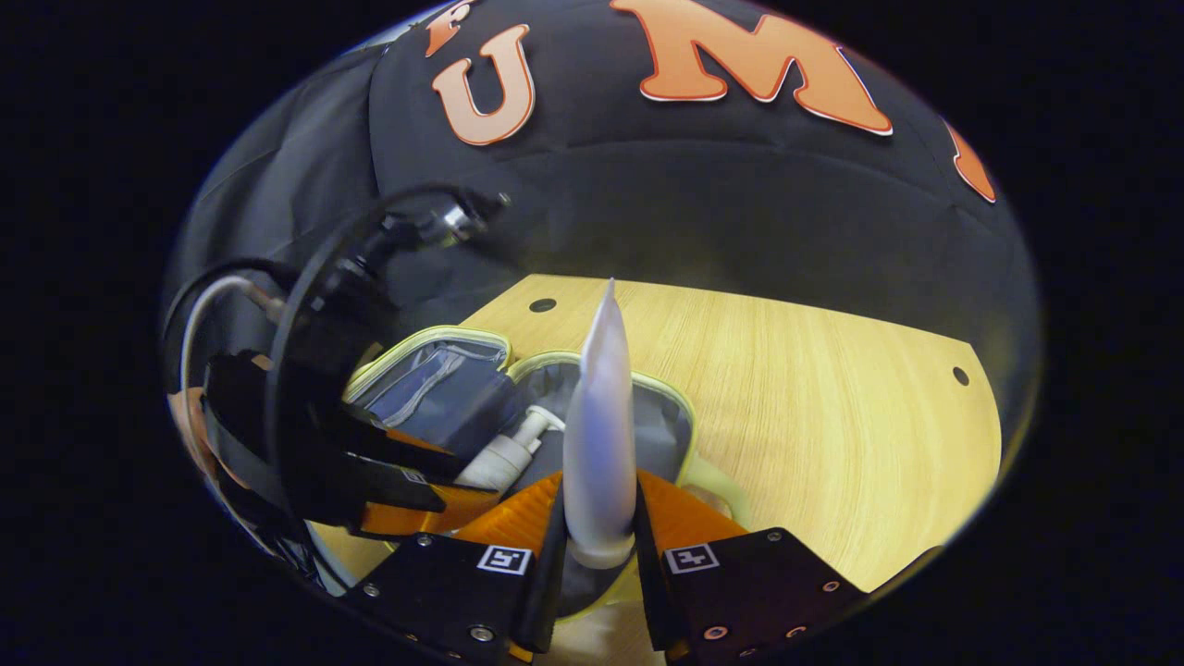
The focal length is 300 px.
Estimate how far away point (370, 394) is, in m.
0.343
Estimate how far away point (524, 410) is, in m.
0.318
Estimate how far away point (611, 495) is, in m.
0.096
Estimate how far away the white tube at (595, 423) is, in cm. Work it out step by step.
Physical span ≈ 2.3 cm
Endpoints: (566, 423), (632, 423)
Apparent span = 632 - 566 = 66 px
Distance = focal length × physical span / apparent span = 300 × 2.3 / 66 = 10.5 cm
